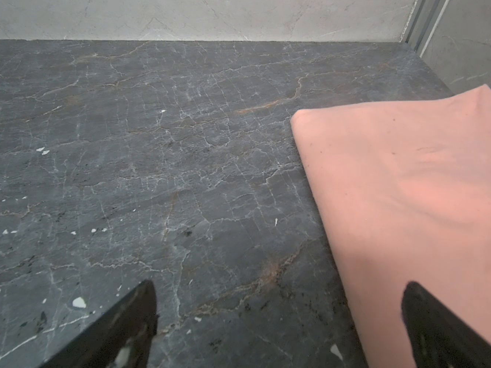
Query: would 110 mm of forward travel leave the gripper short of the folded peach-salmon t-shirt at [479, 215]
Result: No.
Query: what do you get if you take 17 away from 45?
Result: 45 minus 17 is 28.
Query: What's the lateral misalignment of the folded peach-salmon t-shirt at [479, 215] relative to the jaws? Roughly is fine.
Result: 155 mm right.
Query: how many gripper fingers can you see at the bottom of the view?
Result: two fingers
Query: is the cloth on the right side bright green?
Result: no, it's a peachy pink
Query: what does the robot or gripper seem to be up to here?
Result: it seems to be folding or handling a piece of fabric on a flat surface.
